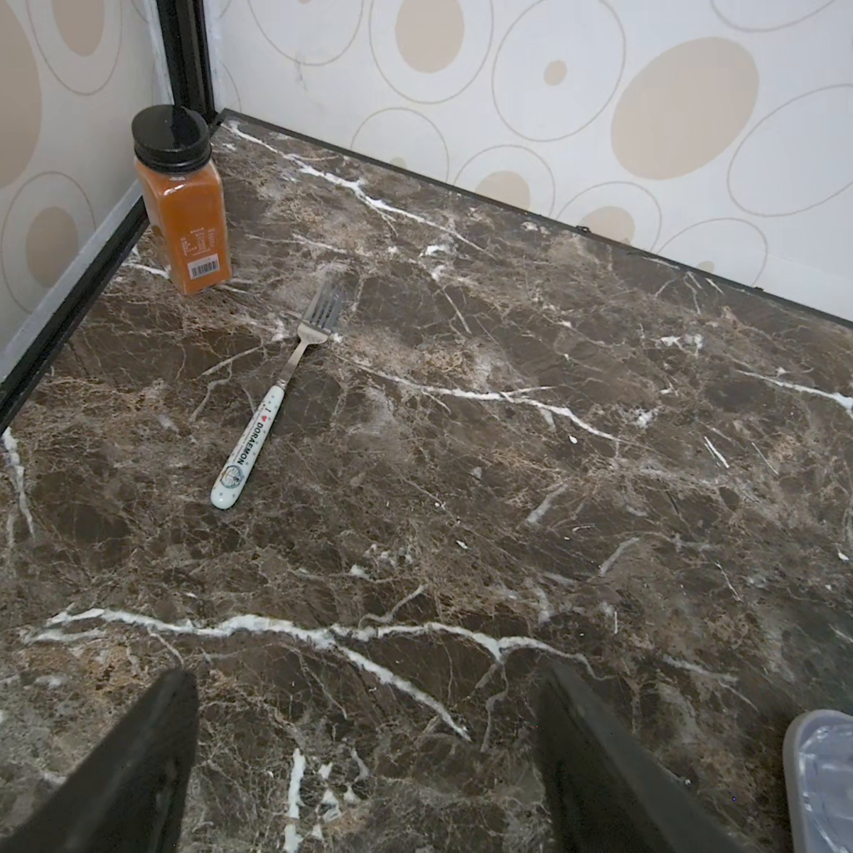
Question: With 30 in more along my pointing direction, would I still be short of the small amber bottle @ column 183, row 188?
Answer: No

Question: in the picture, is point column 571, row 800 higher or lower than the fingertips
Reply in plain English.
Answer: In the picture, point column 571, row 800 appears lower than the fingertips.

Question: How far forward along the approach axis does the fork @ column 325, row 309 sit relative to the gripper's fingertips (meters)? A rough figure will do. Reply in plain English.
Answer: Measured along the approach axis, the fingertips are short of the fork @ column 325, row 309 by 0.31 m.

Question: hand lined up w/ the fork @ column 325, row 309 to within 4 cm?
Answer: Yes

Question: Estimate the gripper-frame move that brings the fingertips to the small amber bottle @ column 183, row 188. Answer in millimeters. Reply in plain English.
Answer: Measured from the fingertips in the gripper's own frame, the small amber bottle @ column 183, row 188 lies 106 mm left, 78 mm up and 257 mm forward.

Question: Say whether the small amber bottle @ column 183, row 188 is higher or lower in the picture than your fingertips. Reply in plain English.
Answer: The small amber bottle @ column 183, row 188 is higher in the picture.

